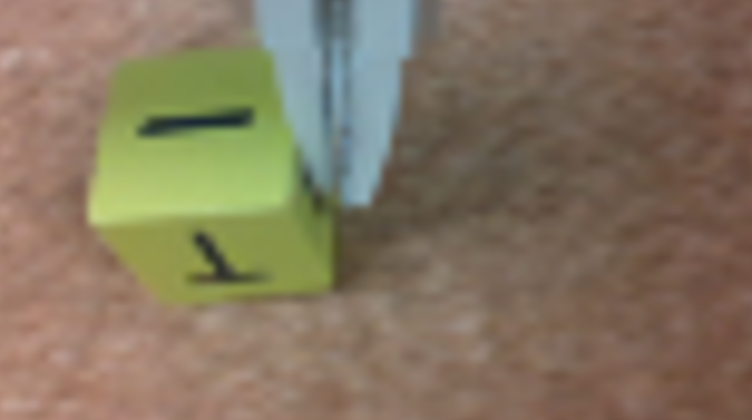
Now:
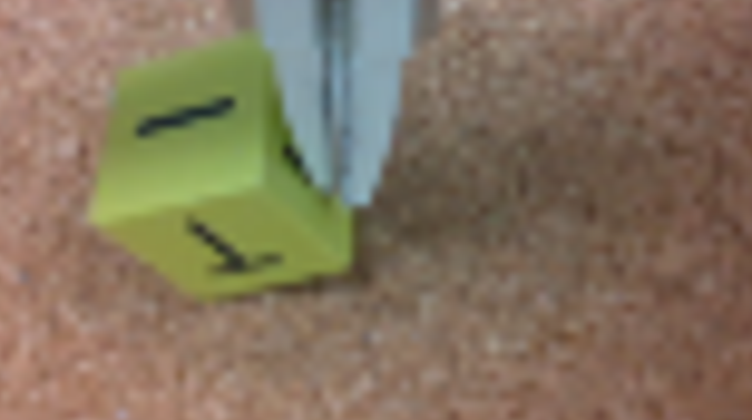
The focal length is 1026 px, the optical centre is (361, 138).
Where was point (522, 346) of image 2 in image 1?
[30, 407]
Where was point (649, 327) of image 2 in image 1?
[149, 372]
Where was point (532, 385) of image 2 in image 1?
out of view
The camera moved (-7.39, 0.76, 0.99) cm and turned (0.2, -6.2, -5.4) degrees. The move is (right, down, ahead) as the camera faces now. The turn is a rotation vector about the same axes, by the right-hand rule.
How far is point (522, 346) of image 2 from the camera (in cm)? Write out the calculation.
Match in image 1: (30, 407)
Lens distortion: small
With the camera's turn undone = (30, 407) rotated by (-0.2, 6.2, 5.4) degrees = (125, 377)
Shift in x = 125 - 522 = -397 px
Pixels from centre = 125 - 361 = -236 px
Depth = (focal length * move right - pixels from centre * move ahead) / shift = (1026 * (-7.39) - (-236) * 0.99) / (-397) = (-7582.14 - (-233.64)) / (-397) = -7348.5 / (-397) = 18.5 cm
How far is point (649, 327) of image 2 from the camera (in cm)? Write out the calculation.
Match in image 1: (149, 372)
Lens distortion: small
With the camera's turn undone = (149, 372) rotated by (-0.2, 6.2, 5.4) degrees = (242, 356)
Shift in x = 242 - 649 = -407 px
Pixels from centre = 242 - 361 = -119 px
Depth = (focal length * move right - pixels from centre * move ahead) / shift = (1026 * (-7.39) - (-119) * 0.99) / (-407) = (-7582.14 - (-117.81)) / (-407) = -7464.33 / (-407) = 18.3 cm
